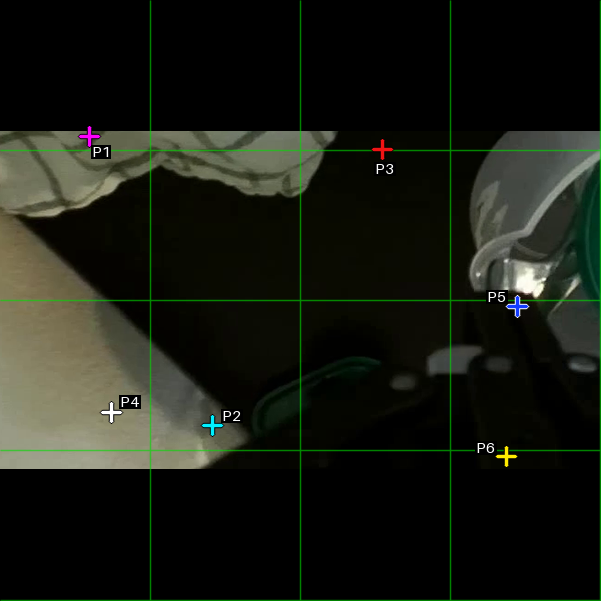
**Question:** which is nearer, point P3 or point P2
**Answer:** point P3

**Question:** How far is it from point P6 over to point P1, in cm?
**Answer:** 23.5

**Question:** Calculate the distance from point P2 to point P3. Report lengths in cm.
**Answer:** 18.2

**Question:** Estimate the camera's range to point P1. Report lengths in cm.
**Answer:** 27.9

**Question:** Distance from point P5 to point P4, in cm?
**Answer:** 24.3

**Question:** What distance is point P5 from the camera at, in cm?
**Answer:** 15.3

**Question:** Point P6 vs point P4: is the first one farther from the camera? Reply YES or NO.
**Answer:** NO

